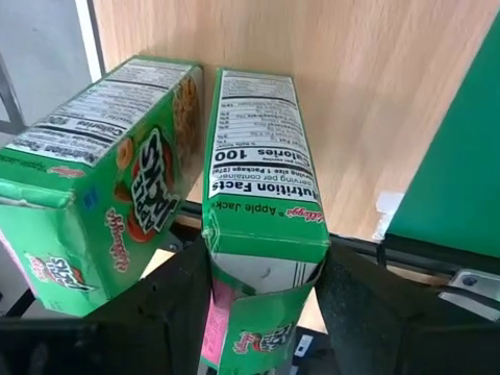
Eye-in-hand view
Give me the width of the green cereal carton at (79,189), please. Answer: 7.7 centimeters.
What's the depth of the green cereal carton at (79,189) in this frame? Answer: 10.3 centimeters.
